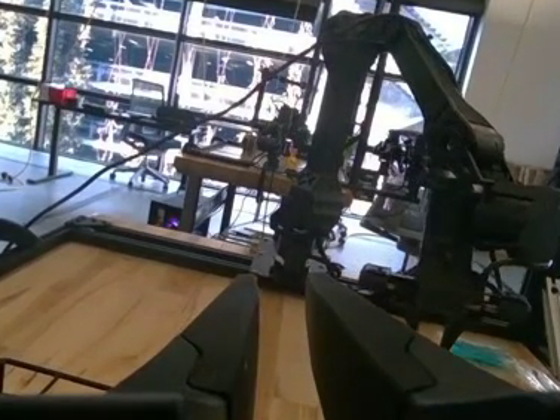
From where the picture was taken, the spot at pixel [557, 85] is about 14 feet away.
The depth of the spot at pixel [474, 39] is 15 feet.
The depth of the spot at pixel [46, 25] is 14 feet.
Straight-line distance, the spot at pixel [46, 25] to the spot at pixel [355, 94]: 15 feet.
